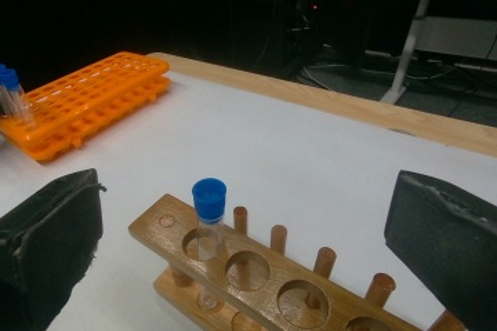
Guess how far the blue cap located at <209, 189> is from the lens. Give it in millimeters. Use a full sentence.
Seen from the camera, the blue cap located at <209, 189> lies at a depth of 146mm.
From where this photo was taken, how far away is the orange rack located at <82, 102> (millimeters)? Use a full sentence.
The camera is separated from the orange rack located at <82, 102> by 401mm.
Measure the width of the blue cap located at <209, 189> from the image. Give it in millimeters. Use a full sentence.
In reality, the blue cap located at <209, 189> is 14mm wide.
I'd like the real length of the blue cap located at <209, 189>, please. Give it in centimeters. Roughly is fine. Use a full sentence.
The estimate for the length of the blue cap located at <209, 189> is 2cm.
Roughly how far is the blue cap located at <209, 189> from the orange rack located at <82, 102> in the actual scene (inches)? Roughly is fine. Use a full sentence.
The orange rack located at <82, 102> lies at a distance from the blue cap located at <209, 189> of about 13in.
